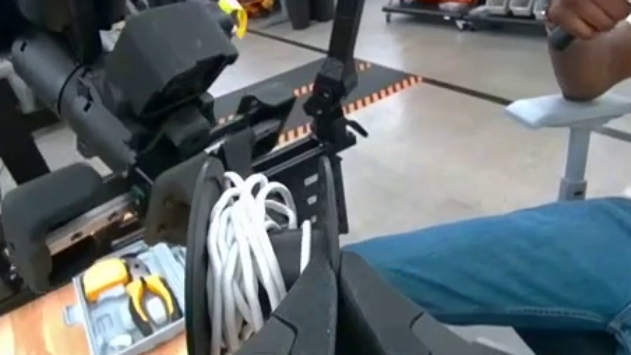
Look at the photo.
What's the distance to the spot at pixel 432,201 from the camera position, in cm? Looking through the camera, the spot at pixel 432,201 is about 190.4 centimeters away.
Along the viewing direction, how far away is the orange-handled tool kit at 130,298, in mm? The orange-handled tool kit at 130,298 sits 593 millimeters from the camera.
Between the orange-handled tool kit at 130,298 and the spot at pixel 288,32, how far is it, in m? The real-world distance between the spot at pixel 288,32 and the orange-handled tool kit at 130,298 is approximately 4.219 meters.
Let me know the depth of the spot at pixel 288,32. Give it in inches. The camera is separated from the spot at pixel 288,32 by 177.4 inches.
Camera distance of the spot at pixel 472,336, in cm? In this image, the depth of the spot at pixel 472,336 is roughly 117.9 centimeters.
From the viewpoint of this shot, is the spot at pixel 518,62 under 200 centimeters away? no
